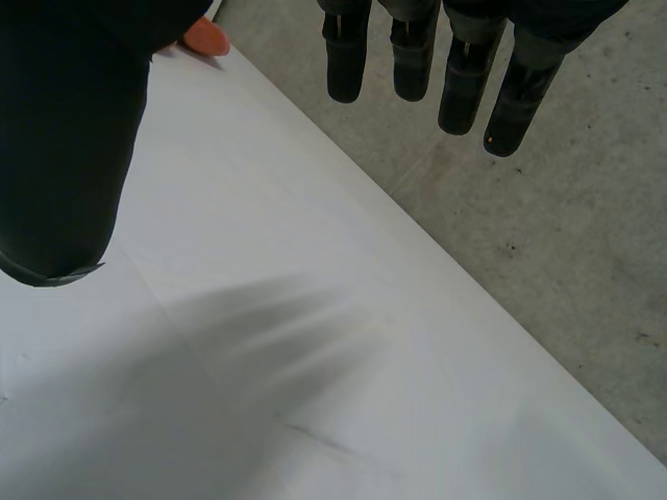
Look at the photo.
camera-to-point at (195, 35) distance: 56.6 cm
distance camera to the point at (255, 75): 79.4 cm
the point at (547, 133) distance to camera: 59.6 cm
